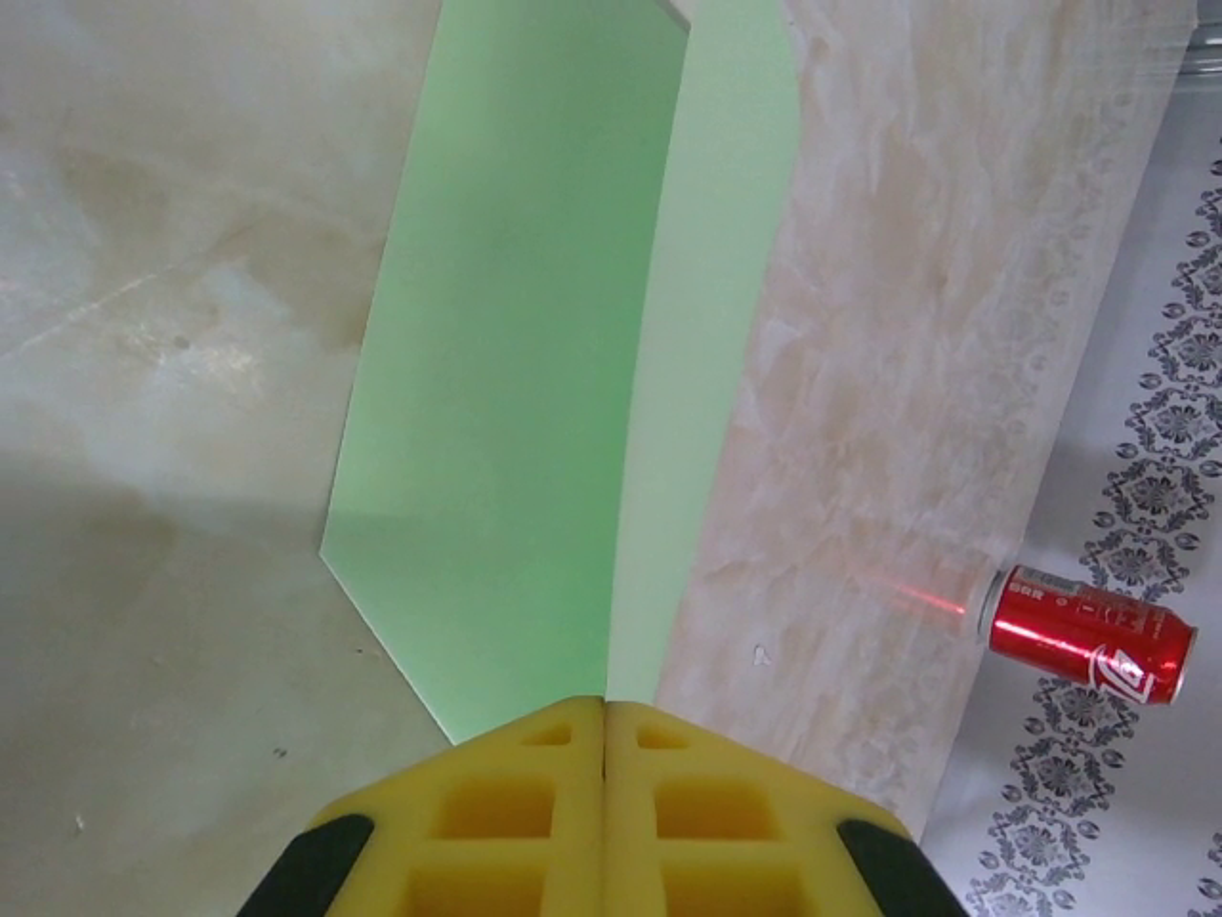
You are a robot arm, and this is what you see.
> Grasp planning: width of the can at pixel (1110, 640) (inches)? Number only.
2.4
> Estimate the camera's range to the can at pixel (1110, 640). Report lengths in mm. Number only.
471
